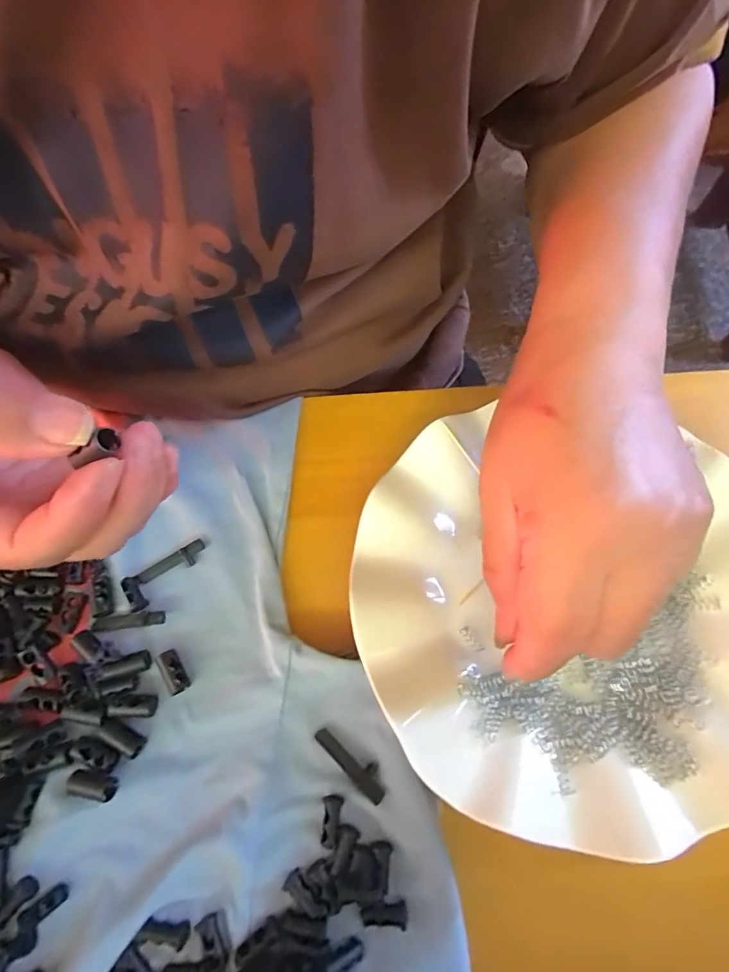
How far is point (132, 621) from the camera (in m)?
0.21
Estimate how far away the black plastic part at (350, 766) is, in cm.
19.2
